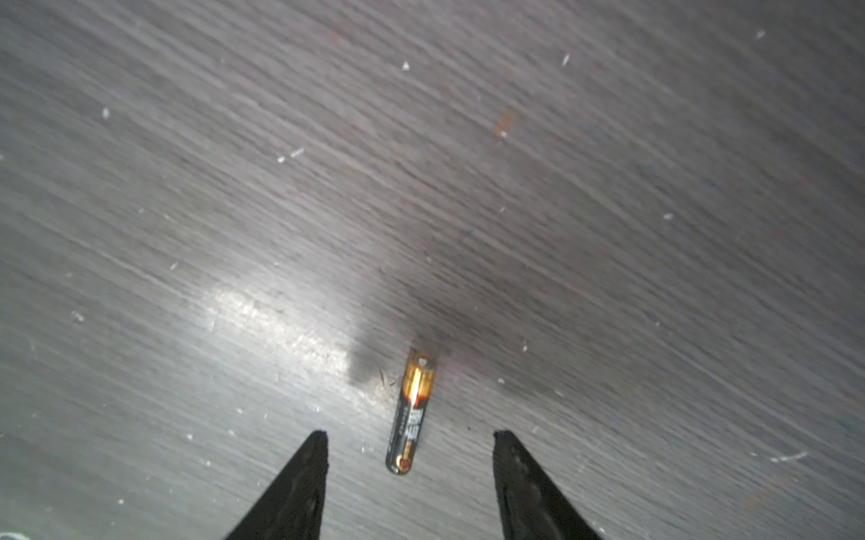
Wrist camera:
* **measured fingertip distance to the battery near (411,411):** 1.1 cm
